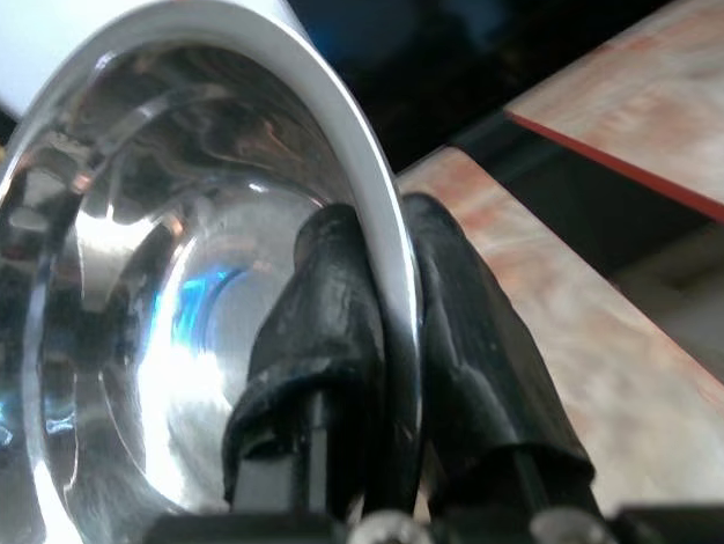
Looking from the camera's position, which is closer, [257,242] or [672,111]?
[257,242]

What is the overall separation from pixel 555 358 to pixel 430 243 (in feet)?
0.989

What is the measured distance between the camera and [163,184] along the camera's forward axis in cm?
13.8

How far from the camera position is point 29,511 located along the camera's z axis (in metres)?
0.133

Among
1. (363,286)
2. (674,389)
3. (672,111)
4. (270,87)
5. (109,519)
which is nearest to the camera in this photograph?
(363,286)

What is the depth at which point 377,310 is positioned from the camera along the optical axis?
6.1 cm

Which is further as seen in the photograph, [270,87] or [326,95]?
[270,87]

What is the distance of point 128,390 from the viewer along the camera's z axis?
0.147m

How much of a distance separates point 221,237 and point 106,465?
0.075m

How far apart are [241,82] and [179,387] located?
9.1 centimetres

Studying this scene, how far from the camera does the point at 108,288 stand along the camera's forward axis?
0.487 feet

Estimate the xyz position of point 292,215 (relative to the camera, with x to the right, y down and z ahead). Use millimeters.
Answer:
(-19, -15, 124)

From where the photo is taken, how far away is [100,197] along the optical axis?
0.455ft

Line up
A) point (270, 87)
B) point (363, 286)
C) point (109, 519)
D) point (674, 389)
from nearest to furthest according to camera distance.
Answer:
1. point (363, 286)
2. point (270, 87)
3. point (109, 519)
4. point (674, 389)

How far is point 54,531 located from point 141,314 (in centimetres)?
6.3

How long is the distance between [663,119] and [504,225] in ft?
0.610

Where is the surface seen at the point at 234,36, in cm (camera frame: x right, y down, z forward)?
(-2.3, -4.3, 8.4)

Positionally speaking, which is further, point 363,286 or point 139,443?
point 139,443

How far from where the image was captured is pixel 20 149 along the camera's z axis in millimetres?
126

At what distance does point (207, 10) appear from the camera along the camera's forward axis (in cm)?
8.7

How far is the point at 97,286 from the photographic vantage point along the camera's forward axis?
0.485 feet

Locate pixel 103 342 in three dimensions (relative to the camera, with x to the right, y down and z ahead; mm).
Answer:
(-82, 22, 149)

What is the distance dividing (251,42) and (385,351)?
5.9 centimetres
